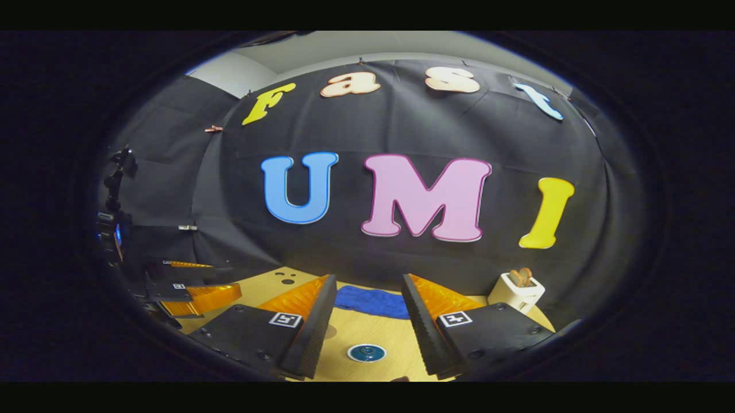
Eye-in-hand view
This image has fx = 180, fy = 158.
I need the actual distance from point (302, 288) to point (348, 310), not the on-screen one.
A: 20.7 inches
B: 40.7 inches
A
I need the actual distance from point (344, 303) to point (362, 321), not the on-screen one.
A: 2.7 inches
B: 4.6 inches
B
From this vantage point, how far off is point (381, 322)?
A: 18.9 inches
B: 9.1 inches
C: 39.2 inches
A
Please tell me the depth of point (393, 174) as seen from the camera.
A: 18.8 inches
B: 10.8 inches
A
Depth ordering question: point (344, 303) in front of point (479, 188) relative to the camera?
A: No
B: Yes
A
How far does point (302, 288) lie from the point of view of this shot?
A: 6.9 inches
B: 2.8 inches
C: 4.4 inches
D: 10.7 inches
C
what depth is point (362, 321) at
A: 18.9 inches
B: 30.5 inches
A
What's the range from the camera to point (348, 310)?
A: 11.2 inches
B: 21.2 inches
B
